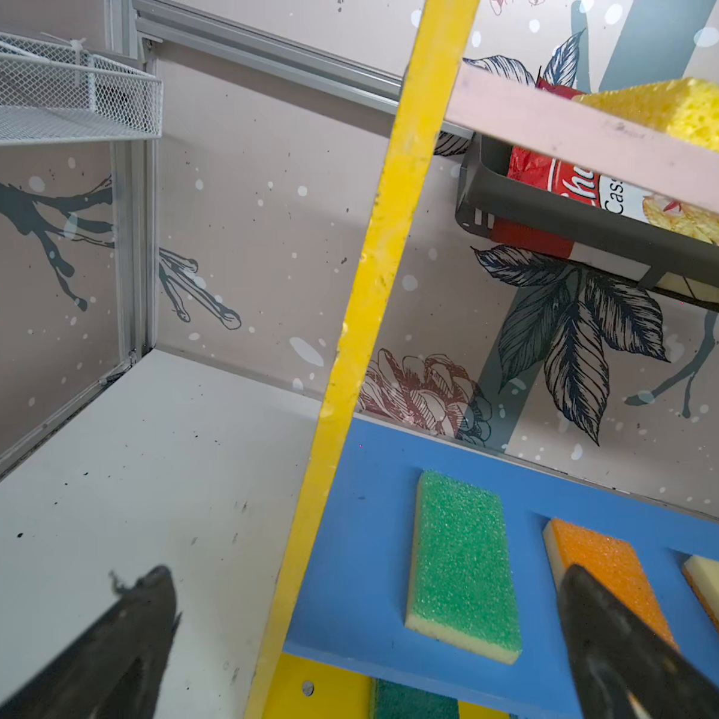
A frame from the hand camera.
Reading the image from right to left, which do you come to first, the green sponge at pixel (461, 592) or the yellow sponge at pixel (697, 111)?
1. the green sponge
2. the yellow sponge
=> 2. the yellow sponge
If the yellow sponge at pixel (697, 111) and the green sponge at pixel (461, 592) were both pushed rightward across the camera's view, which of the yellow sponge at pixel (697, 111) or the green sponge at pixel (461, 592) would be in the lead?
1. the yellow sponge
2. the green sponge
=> 1. the yellow sponge
